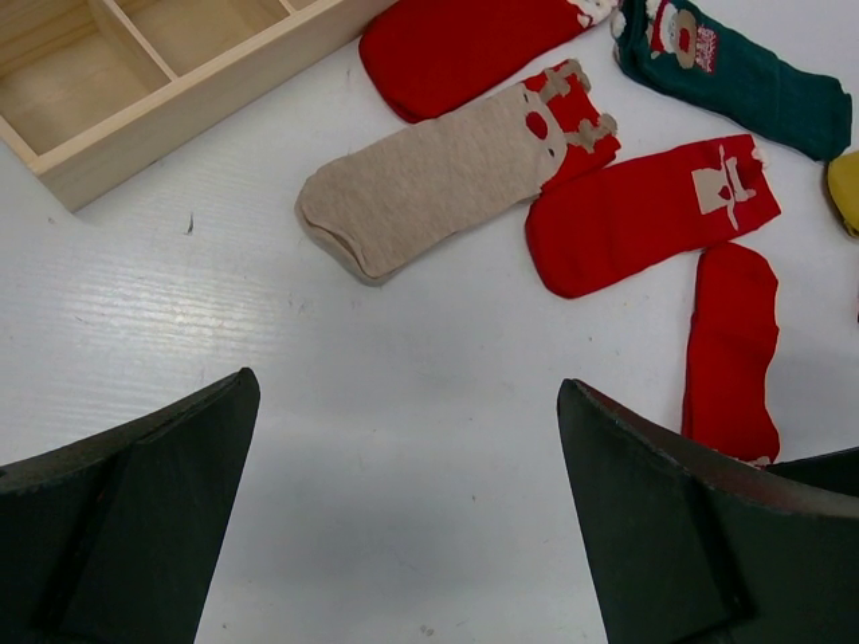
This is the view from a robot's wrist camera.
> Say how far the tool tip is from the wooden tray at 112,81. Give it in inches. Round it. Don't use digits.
eleven inches
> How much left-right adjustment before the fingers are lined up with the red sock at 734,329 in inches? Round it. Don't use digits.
right by ten inches
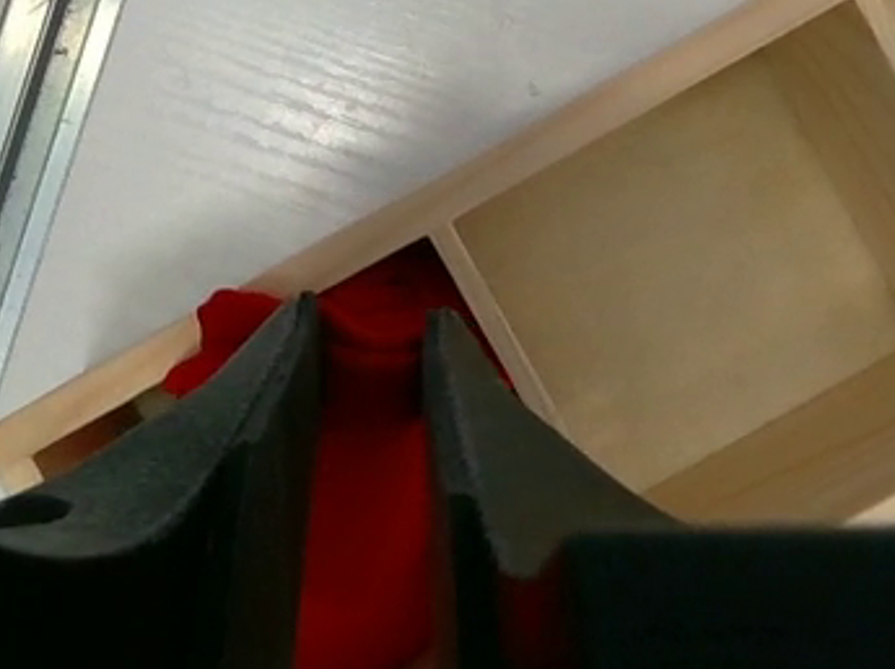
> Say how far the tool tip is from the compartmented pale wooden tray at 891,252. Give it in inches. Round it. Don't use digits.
four inches
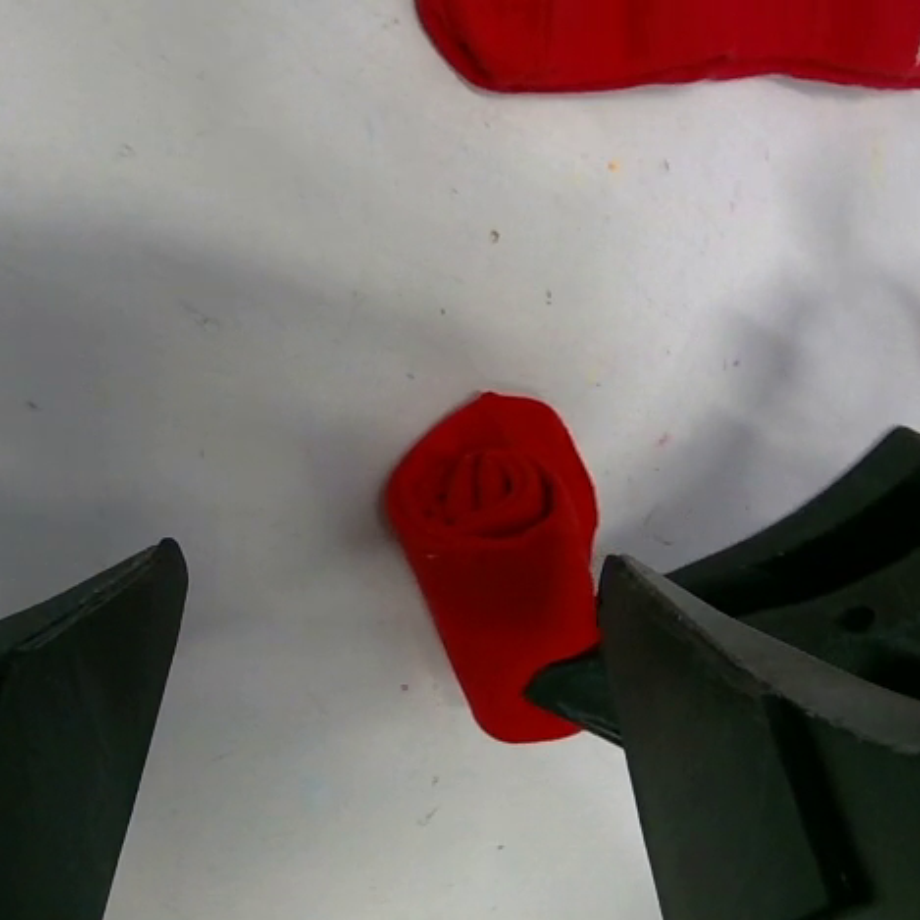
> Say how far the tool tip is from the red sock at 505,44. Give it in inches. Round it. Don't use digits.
four inches
